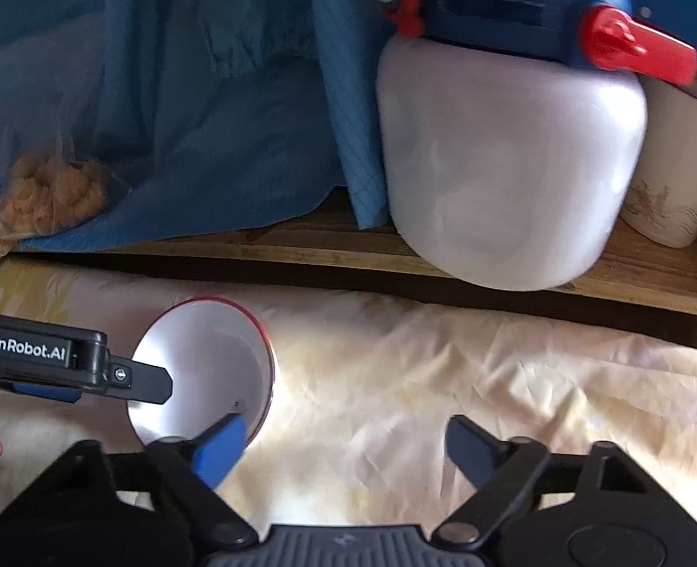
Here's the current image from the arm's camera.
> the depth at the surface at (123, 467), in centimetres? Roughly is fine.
7
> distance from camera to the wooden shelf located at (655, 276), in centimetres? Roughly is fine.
16
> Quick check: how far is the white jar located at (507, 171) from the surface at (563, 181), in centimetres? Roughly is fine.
2
